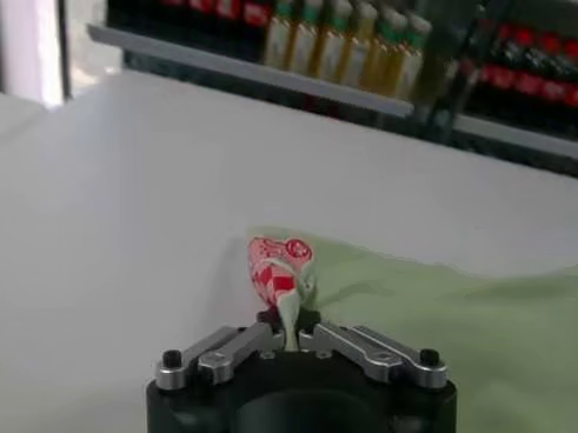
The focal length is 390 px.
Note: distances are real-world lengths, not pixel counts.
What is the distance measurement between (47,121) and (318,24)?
835 mm

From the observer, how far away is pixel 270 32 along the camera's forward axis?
40.11 inches

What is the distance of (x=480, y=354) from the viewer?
0.819 ft

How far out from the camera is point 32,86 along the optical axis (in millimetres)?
1687

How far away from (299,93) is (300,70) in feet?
0.588

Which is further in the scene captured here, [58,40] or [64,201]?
[58,40]

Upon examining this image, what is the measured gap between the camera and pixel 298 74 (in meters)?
1.062

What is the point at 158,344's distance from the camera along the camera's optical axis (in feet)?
0.674

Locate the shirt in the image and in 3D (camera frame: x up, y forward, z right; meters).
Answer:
(474,330), at (-0.074, 0.258, 0.121)

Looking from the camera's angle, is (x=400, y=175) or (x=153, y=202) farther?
(x=400, y=175)

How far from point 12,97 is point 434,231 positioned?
0.460 meters

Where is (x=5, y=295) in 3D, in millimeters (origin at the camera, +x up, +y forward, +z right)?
(-44, 203, -157)

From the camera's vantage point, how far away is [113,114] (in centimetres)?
42.1

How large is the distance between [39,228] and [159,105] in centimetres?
26.5

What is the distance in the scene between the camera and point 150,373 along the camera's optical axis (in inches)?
7.49

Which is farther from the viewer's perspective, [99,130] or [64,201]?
[99,130]

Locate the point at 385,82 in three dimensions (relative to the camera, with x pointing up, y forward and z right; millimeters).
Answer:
(369, 1099, 266)

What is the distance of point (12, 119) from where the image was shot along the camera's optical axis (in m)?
0.359

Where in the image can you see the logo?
[276, 273]
